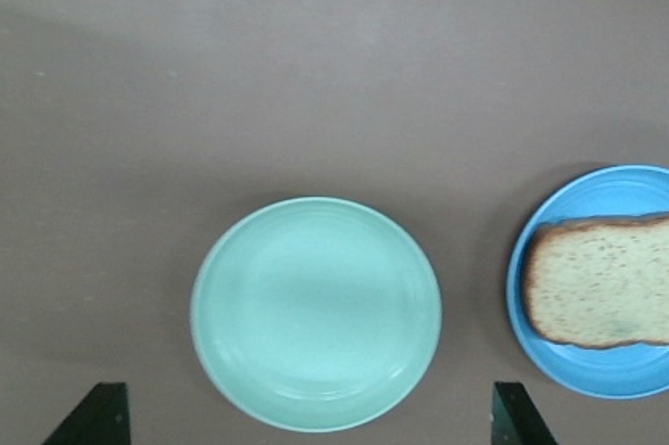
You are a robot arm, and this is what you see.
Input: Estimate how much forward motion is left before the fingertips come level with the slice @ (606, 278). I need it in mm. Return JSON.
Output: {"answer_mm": 340}
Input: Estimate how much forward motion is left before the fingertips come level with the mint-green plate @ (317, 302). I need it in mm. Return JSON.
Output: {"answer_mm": 346}
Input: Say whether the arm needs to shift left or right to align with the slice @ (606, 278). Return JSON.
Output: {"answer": "right"}
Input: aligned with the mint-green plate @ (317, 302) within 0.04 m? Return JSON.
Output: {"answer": false}
